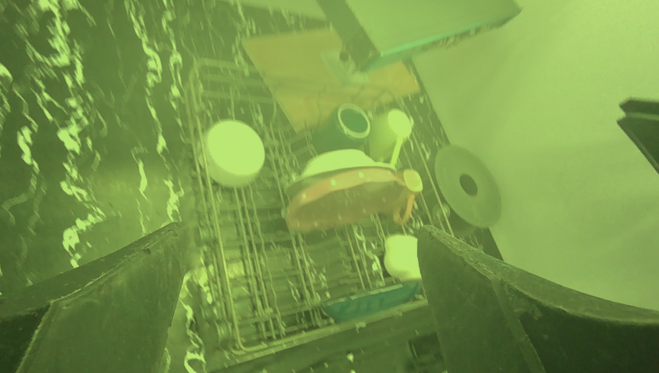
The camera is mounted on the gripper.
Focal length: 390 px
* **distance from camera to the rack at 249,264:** 58.8 cm
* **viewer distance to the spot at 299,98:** 78.8 cm
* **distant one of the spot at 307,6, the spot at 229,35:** the spot at 307,6
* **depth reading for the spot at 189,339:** 50.6 cm
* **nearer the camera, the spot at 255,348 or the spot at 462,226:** the spot at 255,348
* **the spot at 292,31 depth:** 88.5 cm
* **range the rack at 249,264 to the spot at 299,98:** 36.5 cm
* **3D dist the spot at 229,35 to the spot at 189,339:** 57.9 cm
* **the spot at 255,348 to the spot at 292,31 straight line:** 67.9 cm
